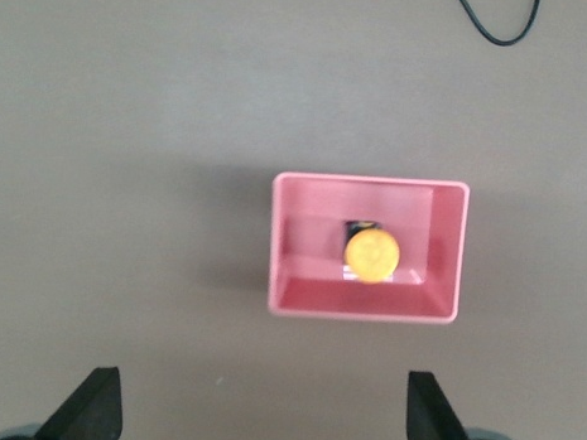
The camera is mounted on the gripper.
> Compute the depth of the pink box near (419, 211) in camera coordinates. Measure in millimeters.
Maybe 433 mm.
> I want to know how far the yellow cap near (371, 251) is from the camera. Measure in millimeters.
Depth: 353 mm.
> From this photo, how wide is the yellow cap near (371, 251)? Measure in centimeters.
About 4 cm, judging by the image.
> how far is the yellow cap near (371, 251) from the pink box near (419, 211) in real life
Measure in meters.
Somewhere around 0.10 m.
